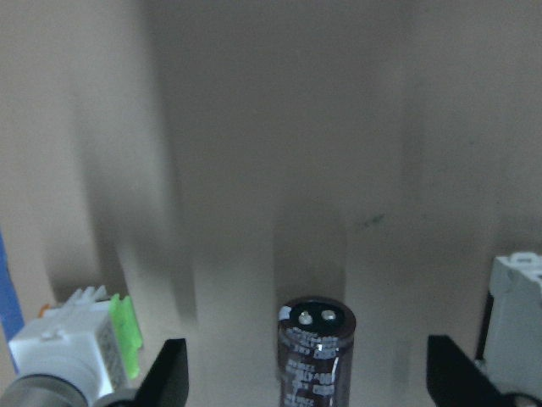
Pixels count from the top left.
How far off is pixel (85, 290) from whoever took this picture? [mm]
163 mm

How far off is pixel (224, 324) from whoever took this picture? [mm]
175 mm

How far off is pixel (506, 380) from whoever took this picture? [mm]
163 mm

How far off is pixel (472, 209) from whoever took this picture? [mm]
162 mm

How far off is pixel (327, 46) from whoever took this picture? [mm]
141 mm

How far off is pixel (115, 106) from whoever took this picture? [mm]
145 mm

